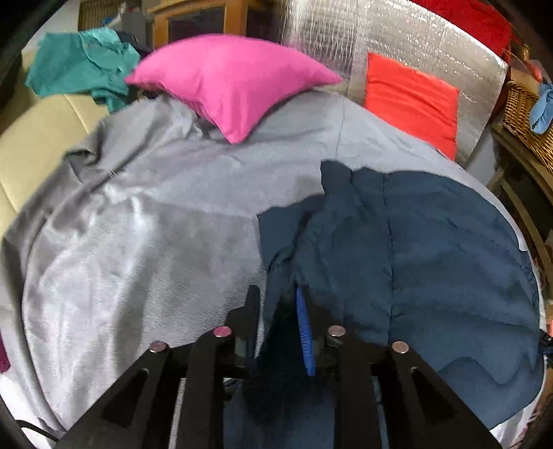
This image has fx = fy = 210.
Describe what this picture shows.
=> Two dark gripper fingers reach toward a bunched dark blue piece of fabric on a grey-covered surface, with bright cushions and a wicker basket behind it.
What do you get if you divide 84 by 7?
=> Dividing 84 by 7 gives 12.
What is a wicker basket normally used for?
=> Storing or carrying things
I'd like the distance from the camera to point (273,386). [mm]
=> ~91 millimeters.
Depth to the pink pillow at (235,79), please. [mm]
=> ~273 millimeters.
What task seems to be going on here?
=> Handling or folding dark fabric
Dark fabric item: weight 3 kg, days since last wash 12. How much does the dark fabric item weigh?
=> The dark fabric item weighs 3 kg.
